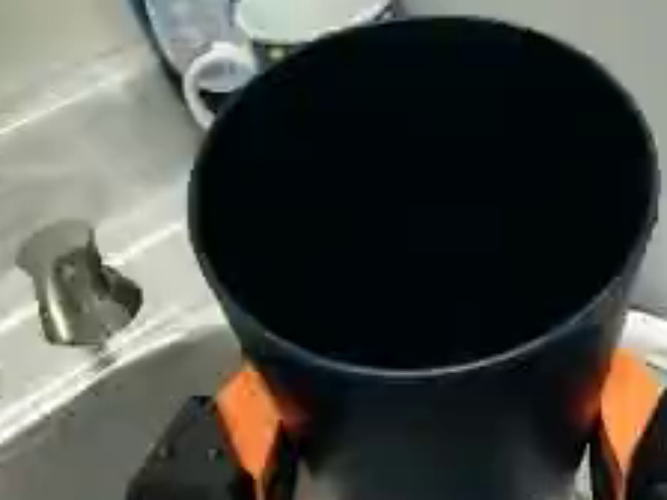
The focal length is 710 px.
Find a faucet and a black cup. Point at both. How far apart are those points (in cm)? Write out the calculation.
Faucet: at (87, 302), depth ≈ 41.9 cm
Black cup: at (424, 203), depth ≈ 18.0 cm
Offset across the image ≈ 20.8 cm
Depth offset = 41.9 − 18.0 = 23.9 cm
Straight-line distance = √(offset across the image² + depth offset²) = √(20.8² + 23.9²) = 31.7 cm
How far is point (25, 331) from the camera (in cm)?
43.4
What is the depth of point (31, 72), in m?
0.453
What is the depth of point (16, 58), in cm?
44.3
